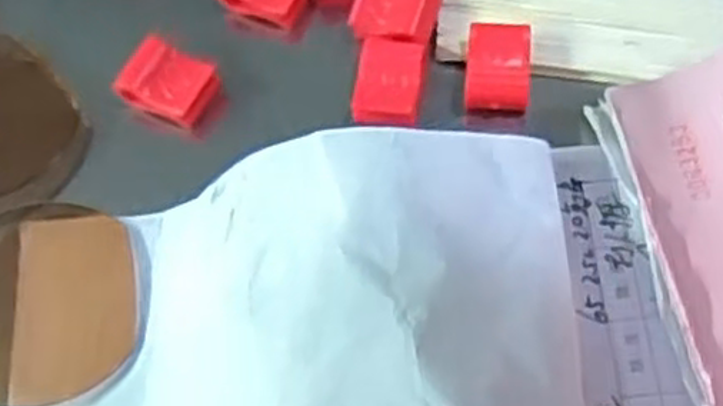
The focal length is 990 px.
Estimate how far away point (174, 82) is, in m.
0.311
